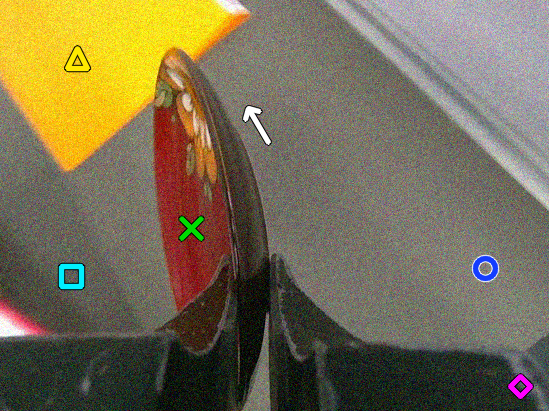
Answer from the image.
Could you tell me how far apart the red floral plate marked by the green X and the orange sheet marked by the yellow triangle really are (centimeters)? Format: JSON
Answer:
{"value_cm": 31.7}
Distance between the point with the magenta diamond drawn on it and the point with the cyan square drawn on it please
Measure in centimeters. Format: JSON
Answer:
{"value_cm": 38.5}
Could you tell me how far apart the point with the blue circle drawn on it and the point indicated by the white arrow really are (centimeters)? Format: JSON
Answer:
{"value_cm": 24.7}
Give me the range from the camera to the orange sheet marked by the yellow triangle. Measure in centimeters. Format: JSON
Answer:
{"value_cm": 39.5}
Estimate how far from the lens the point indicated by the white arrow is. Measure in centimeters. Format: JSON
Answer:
{"value_cm": 35.4}
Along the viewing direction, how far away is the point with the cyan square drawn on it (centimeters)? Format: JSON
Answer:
{"value_cm": 34.7}
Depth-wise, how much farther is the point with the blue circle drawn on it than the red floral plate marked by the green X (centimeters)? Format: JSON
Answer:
{"value_cm": 10.4}
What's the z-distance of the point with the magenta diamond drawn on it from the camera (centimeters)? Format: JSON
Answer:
{"value_cm": 3.2}
